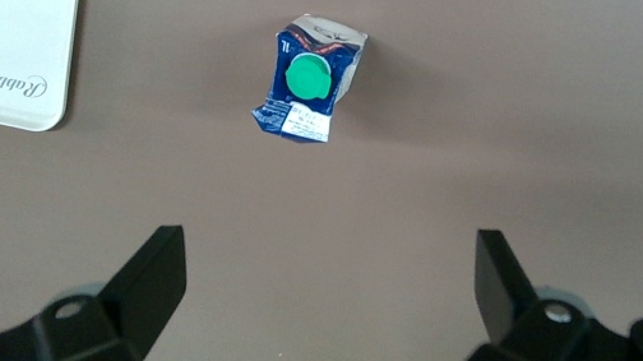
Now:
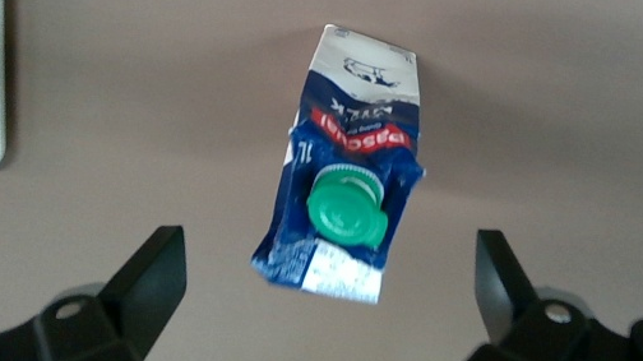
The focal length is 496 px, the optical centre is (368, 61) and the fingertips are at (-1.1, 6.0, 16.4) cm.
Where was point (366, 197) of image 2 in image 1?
[319, 67]
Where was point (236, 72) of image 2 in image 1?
[239, 48]
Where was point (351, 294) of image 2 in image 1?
[311, 132]
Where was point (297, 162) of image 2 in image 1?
[281, 53]
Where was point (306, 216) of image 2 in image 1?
[285, 83]
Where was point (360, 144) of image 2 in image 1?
[319, 52]
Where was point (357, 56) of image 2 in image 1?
[323, 26]
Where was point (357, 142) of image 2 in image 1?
[317, 51]
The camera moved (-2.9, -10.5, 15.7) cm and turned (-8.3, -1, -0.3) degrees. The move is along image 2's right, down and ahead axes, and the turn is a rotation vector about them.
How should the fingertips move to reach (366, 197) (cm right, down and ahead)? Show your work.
Match in image 1: (319, 67)
Lens distortion: small
Corrected for the turn = (319, 67) rotated by (8.3, 1, 0.3) degrees = (328, -5)
Disparity in y = -5 - 197 = -202 px
Pixels from centre = -5 - 61 = -66 px
Depth = (focal length * move down - pixels from centre * move ahead) / disparity = (496 * (-10.5) - (-66) * 15.7) / (-202) = (-5208 - (-1036.2)) / (-202) = -4171.8 / (-202) = 20.7 cm
Right of the camera = (x - centre x) * depth / focal length = (366 - 368) * 20.7 / 496 = -0.1 cm
Down from the camera = (y - centre y) * depth / focal length = (197 - 61) * 20.7 / 496 = 5.7 cm
From the fingertips = (right, down, depth) - fingertips = (-0.1, 5.7, 20.7) - (-1.1, 6.0, 16.4) = (1.0, -0.3, 4.3) cm
Would the fingertips close on that exact spot? no
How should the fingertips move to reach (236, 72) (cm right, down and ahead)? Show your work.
Match in image 1: (239, 48)
Lens distortion: small
Corrected for the turn = (239, 48) rotated by (8.3, 1, 0.3) degrees = (247, -25)
Disparity in y = -25 - 72 = -97 px
Pixels from centre = -25 - 61 = -86 px
Depth = (focal length * move down - pixels from centre * move ahead) / disparity = (496 * (-10.5) - (-86) * 15.7) / (-97) = (-5208 - (-1350.2)) / (-97) = -3857.8 / (-97) = 39.8 cm
Right of the camera = (x - centre x) * depth / focal length = (236 - 368) * 39.8 / 496 = -10.6 cm
Down from the camera = (y - centre y) * depth / focal length = (72 - 61) * 39.8 / 496 = 0.9 cm
From the fingertips = (right, down, depth) - fingertips = (-10.6, 0.9, 39.8) - (-1.1, 6.0, 16.4) = (-9.5, -5.1, 23.4) cm
Would the fingertips close on that exact spot? no
